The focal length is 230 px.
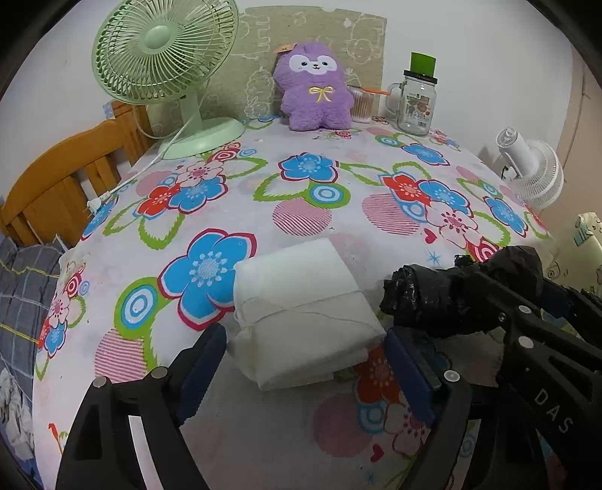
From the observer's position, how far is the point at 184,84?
219 millimetres

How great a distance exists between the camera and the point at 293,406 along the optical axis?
0.109 m

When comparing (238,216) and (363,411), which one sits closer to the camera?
(363,411)

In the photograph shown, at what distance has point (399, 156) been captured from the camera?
0.304 meters

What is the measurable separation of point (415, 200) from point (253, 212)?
17.2 cm

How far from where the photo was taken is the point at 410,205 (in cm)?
22.1

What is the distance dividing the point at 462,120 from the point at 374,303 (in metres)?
0.727

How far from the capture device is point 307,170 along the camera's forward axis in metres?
0.265

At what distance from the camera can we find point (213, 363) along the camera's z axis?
92 millimetres

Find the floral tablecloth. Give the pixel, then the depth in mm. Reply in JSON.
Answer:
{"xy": [301, 196], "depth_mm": 228}

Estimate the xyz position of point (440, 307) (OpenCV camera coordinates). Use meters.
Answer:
(0.077, 0.025, 0.113)

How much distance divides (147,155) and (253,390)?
47.3cm

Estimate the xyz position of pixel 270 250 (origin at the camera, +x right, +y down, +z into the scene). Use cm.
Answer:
(-2.6, -1.0, 18.1)

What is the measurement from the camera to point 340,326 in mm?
112

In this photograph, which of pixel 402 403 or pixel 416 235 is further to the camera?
pixel 416 235

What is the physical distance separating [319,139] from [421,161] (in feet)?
0.547

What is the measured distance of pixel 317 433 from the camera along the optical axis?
0.098 metres

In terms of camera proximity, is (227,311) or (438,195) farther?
(438,195)
